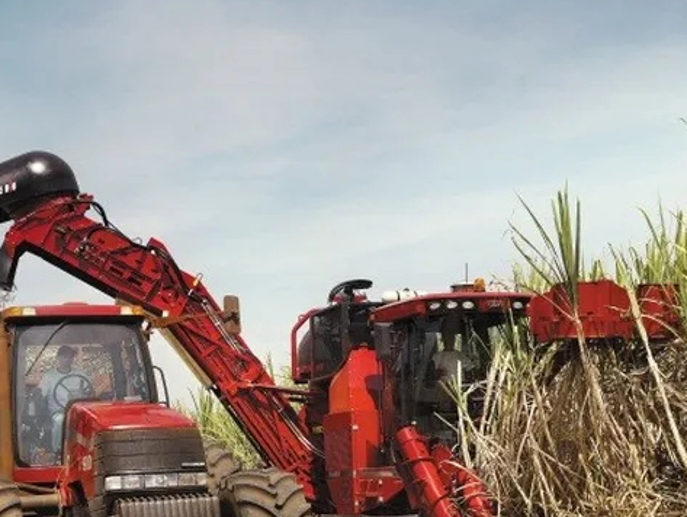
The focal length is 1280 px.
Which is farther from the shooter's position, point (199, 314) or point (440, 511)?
point (199, 314)

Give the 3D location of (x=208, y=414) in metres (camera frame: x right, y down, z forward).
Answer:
(-2.11, 2.44, 19.77)

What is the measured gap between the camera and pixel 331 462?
10835 mm

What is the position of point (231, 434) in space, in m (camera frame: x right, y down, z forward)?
(-1.70, 2.68, 19.22)

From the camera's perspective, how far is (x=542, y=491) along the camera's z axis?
885 cm

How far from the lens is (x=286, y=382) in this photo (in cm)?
1829

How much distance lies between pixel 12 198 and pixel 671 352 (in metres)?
6.07

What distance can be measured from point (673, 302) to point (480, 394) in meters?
1.91

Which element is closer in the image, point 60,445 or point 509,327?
point 60,445

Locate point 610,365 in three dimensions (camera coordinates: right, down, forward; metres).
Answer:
(1.83, 0.73, 8.82)

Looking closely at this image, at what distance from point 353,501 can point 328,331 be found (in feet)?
6.34

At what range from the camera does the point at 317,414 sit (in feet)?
39.1

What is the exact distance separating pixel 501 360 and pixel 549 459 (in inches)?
36.8

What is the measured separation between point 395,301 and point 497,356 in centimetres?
157

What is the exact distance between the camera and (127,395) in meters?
8.20

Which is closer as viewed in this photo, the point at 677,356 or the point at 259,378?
the point at 677,356

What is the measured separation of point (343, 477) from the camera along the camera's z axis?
10530 mm

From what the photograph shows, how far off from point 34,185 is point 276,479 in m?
4.90

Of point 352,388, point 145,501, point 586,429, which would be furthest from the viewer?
point 352,388

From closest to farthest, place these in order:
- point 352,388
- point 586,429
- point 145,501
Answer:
point 145,501, point 586,429, point 352,388

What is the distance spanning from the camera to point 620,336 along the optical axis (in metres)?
8.72

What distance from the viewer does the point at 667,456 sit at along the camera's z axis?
28.3 feet

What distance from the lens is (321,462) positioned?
38.9ft
